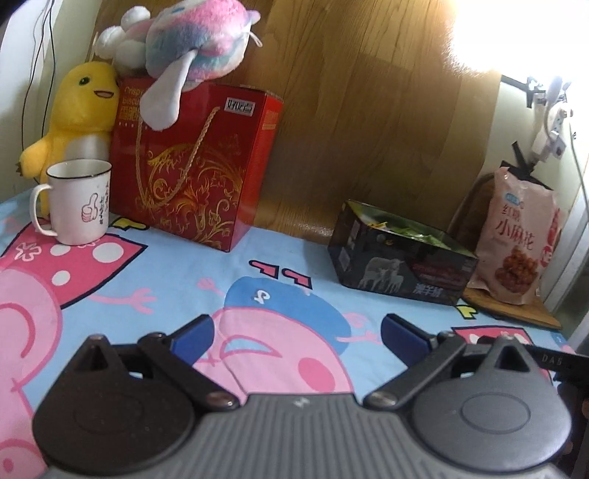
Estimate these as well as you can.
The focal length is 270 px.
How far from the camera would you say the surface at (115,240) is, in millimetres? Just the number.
275

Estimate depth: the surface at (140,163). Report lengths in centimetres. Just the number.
29

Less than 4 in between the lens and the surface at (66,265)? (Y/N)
N

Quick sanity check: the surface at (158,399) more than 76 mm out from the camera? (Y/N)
N

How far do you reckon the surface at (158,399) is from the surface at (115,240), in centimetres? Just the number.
30

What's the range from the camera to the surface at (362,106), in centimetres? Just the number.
36

